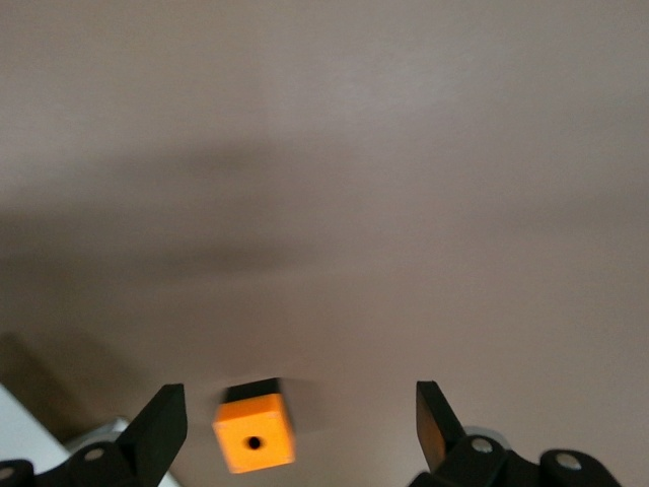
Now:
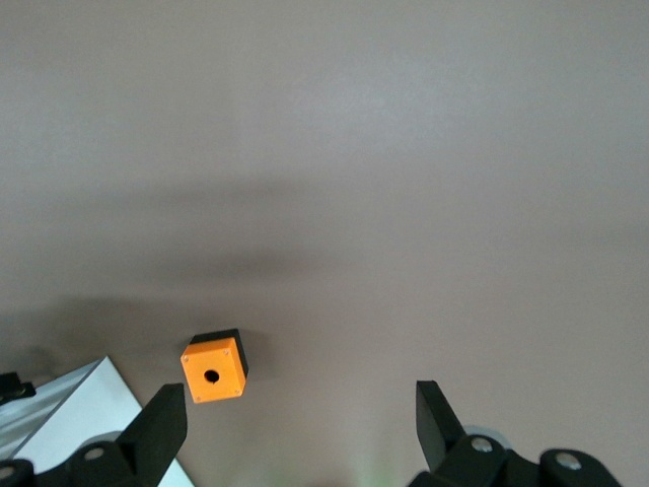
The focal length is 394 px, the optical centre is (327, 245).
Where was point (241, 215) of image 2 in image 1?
[280, 246]
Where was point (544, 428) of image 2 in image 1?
[633, 468]
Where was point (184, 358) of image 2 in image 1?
[218, 425]
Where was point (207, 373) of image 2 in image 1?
[248, 441]
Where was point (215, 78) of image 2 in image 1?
[242, 74]
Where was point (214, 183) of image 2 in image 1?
[245, 208]
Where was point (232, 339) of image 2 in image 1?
[275, 395]
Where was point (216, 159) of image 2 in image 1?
[247, 178]
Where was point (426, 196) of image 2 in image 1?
[509, 212]
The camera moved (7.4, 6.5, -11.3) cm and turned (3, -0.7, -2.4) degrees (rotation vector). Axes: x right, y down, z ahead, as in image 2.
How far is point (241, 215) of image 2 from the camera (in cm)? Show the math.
Match in image 1: (280, 246)
Lens distortion: small
Corrected for the turn = (280, 246) rotated by (-3, 0.7, 2.4) degrees = (284, 265)
Parallax in y = 265 − 215 = 50 px
Pixels from centre = 265 − 245 = 20 px
Depth = (focal length × move down − pixels from centre × move ahead) / parallax = (394 × 6.5 − 20 × (-11.3)) / 50 = (2561 − (-226)) / 50 = 2787 / 50 = 55.7 cm
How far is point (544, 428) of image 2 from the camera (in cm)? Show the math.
Match in image 1: (633, 468)
Lens distortion: small
Corrected for the turn = (633, 468) rotated by (-3, 0.7, 2.4) degrees = (641, 512)
Parallax in x = 641 − 544 = 97 px
Pixels from centre = 641 − 327 = 314 px
Depth = (focal length × move right − pixels from centre × move ahead) / parallax = (394 × 7.4 − 314 × (-11.3)) / 97 = (2915.6 − (-3548.2)) / 97 = 6463.8 / 97 = 66.6 cm
